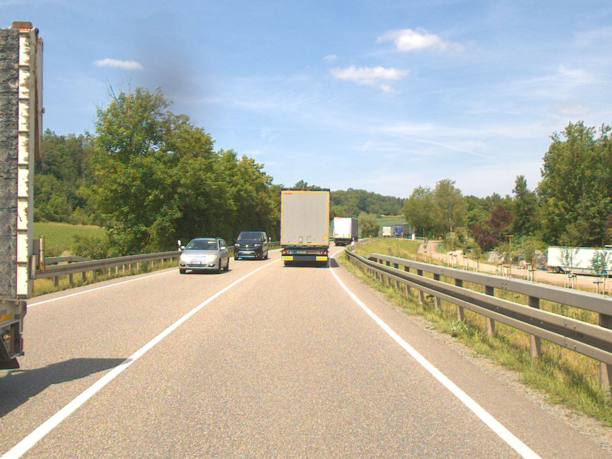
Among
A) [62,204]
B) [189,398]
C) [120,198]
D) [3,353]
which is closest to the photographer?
[3,353]

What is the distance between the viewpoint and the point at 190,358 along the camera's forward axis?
8.93 metres

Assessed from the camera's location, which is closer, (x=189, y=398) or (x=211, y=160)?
(x=189, y=398)

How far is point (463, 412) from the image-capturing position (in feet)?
21.1

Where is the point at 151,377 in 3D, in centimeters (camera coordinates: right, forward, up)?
(-169, 759, -154)

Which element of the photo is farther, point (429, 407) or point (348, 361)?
point (348, 361)

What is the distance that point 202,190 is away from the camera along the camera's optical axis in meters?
56.1

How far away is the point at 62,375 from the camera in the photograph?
770 cm

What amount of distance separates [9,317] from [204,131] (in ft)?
184

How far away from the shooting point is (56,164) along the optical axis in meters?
7.50

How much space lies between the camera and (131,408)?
628 centimetres

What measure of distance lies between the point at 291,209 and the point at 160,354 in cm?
2660

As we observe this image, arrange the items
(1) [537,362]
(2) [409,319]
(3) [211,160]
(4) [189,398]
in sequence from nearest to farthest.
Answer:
1. (4) [189,398]
2. (1) [537,362]
3. (2) [409,319]
4. (3) [211,160]

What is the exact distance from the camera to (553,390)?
7.27 meters

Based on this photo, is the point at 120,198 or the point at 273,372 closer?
the point at 273,372

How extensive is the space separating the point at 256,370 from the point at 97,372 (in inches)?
72.2

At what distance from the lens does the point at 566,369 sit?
8408 mm

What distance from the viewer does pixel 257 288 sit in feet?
69.6

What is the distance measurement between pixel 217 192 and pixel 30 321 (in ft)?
176

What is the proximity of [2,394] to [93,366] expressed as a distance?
203cm

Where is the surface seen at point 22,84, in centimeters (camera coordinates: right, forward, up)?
(-305, 745, 149)

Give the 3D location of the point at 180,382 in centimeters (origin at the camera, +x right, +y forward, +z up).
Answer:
(-133, 739, -155)

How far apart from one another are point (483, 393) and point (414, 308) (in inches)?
324
